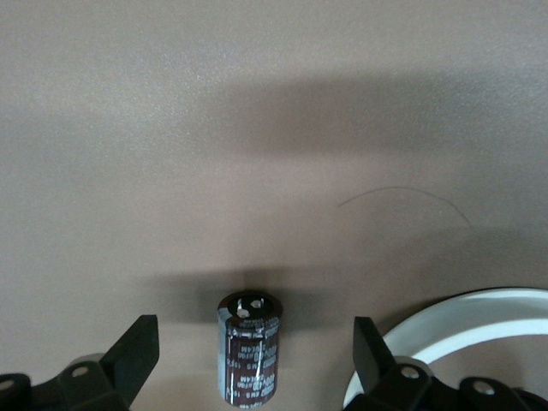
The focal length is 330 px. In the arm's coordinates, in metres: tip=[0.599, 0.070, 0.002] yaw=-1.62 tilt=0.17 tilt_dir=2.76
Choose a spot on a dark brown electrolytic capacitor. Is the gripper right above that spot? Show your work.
Dark brown electrolytic capacitor: pixel (250, 347)
Spot straight below the gripper: (255, 334)
Error right in the image ~ 0.000 m
Error up in the image ~ 0.006 m, after correcting for the viewing angle (in raw pixels, the point is below the landing spot)
Image right, in the arm's axes = (cos(yaw), sin(yaw)) = (cos(-1.62), sin(-1.62)) = (-0.049, -0.999)
Image up, in the arm's axes = (-sin(yaw), cos(yaw)) = (0.999, -0.049)
Move = error right * image right + error up * image up = 0.000 * (-0.049, -0.999) + 0.006 * (0.999, -0.049) = (0.006, 0.000) m
New position = tip + move = (0.599, 0.070) + (0.006, 0.000) = (0.605, 0.070) m
Distance to move = sqrt(0.006**2 + 0.000**2) = 0.006 m
Lined up (within 0.02 m)? 0.006 < 0.02, so yes
